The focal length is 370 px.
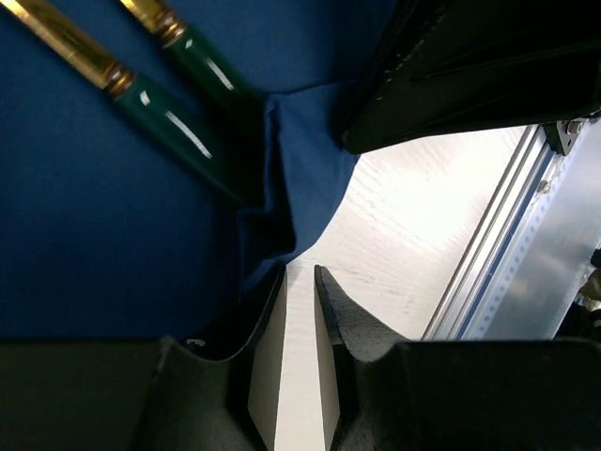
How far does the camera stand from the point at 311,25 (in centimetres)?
11.6

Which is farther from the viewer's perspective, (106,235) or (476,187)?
(476,187)

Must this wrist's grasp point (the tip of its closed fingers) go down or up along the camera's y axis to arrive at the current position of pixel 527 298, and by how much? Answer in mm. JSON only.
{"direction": "down", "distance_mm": 65}

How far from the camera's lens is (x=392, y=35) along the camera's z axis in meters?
0.111

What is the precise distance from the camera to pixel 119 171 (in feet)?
0.304

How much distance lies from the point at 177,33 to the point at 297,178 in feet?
0.178

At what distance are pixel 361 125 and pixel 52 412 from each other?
0.396 feet

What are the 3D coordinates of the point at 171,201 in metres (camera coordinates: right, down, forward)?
(-0.038, -0.008, 0.104)

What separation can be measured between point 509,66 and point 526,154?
0.204m

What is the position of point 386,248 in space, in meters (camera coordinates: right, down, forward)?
(0.043, 0.009, 0.191)

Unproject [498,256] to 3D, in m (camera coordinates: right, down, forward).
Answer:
(0.171, 0.022, 0.321)

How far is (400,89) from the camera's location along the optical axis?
0.384ft

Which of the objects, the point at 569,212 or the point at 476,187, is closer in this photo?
the point at 476,187

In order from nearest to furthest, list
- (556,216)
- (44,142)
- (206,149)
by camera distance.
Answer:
(44,142)
(206,149)
(556,216)

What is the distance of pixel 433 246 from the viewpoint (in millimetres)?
226

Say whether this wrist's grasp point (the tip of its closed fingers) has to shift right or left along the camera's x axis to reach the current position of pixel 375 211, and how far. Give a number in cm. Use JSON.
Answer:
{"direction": "right", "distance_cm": 3.5}

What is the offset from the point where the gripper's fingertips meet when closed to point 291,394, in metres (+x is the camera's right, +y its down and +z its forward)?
(-0.004, 0.063, 0.032)

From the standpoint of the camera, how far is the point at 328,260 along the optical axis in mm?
164

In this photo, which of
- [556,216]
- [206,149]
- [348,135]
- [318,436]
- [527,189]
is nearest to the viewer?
[206,149]

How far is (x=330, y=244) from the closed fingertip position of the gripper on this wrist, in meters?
0.021

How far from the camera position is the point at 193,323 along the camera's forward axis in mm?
128

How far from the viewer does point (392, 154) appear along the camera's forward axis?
0.554ft

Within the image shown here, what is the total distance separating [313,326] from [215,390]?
0.422 feet

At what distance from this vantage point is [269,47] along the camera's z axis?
10.8 cm

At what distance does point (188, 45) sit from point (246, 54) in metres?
0.019

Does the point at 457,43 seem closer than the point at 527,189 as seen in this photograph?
Yes

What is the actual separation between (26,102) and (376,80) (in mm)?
95
